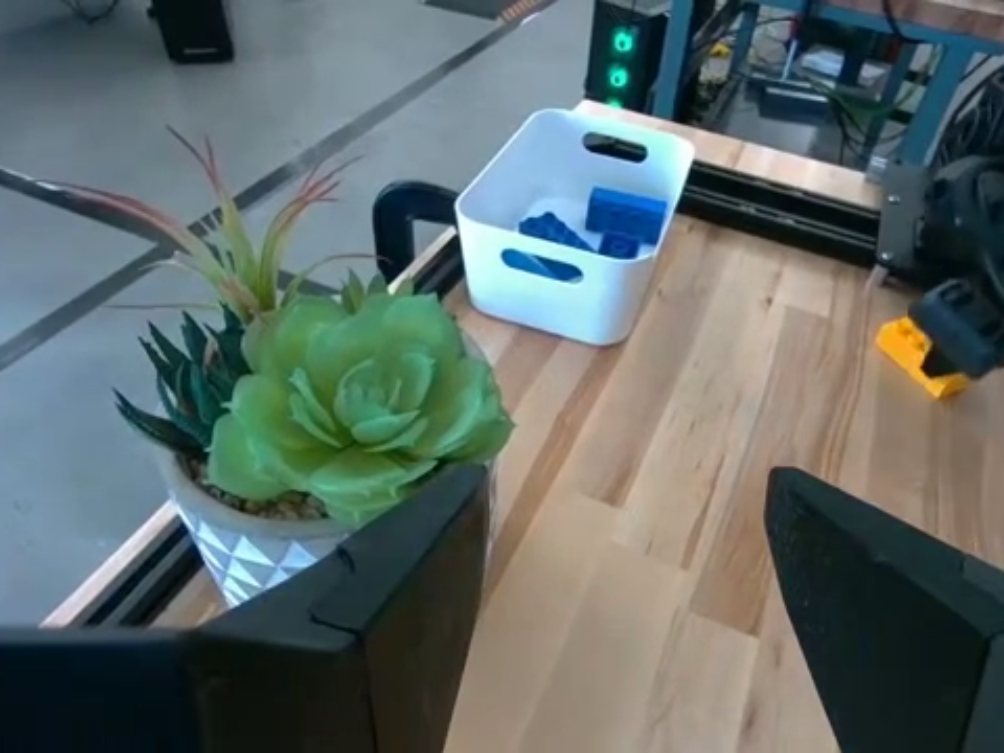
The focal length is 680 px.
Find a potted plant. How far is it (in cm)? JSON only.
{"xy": [329, 396], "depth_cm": 22.9}
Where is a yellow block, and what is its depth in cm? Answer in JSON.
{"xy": [910, 356], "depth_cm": 49.7}
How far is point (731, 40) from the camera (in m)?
2.63
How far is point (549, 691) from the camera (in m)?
0.32
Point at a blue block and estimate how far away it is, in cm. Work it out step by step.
Position in the image: (622, 212)
Opposite edges: (589, 207), (665, 224)
Size in pixels = √((665 - 589)² + (224 - 207)²) = 78 px
Real size ≈ 6.5 cm
Depth = focal length × real size / size in pixels = 680 × 6.5 / 78 = 56.7 cm
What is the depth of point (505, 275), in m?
0.47
